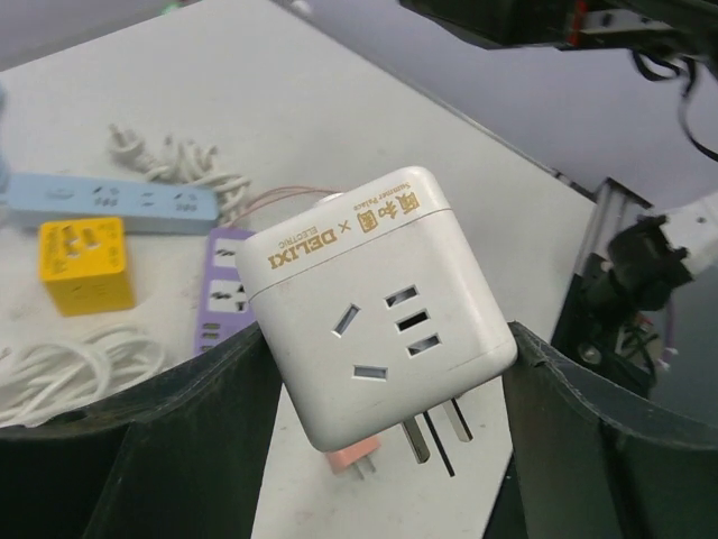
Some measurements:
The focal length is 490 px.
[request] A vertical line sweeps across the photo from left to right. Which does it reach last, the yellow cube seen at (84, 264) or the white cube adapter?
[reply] the white cube adapter
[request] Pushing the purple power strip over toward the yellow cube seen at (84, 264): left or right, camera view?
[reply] left
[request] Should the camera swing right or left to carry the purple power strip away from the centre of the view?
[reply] right
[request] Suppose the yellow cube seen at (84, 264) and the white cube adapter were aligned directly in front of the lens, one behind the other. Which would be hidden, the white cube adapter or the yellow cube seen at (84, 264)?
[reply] the yellow cube
